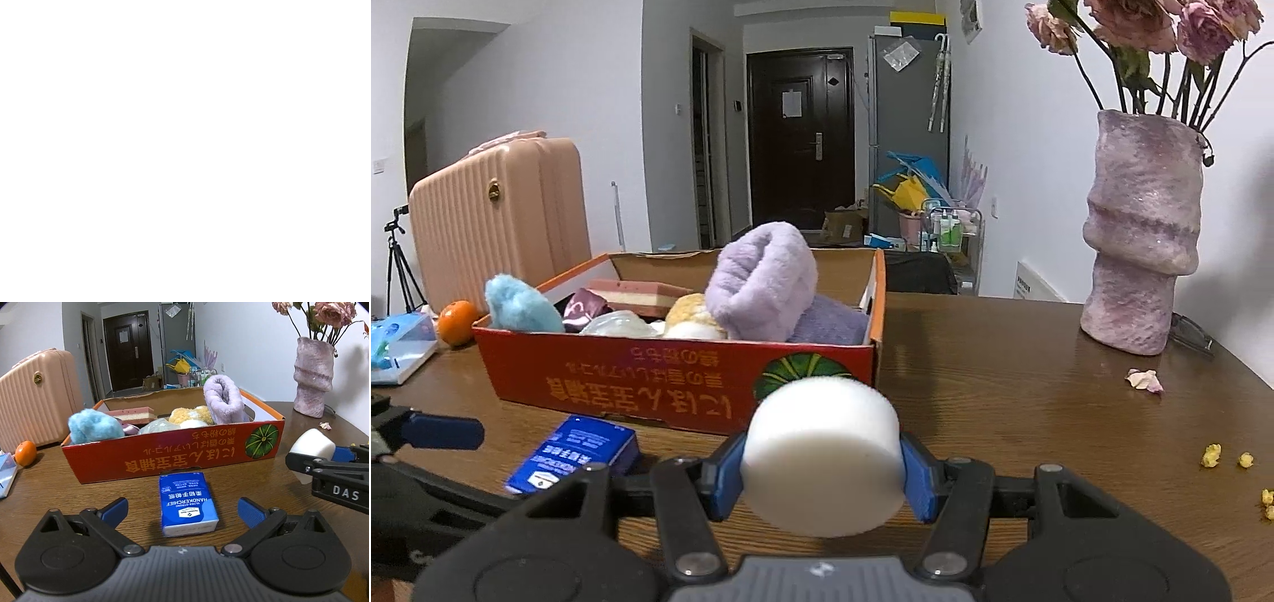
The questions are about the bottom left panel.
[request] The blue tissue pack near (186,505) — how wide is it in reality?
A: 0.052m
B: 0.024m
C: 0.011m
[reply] A
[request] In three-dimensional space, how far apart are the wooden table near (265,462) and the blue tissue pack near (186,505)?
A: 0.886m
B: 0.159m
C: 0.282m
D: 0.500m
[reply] B
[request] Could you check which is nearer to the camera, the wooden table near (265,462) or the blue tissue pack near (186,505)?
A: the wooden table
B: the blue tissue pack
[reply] B
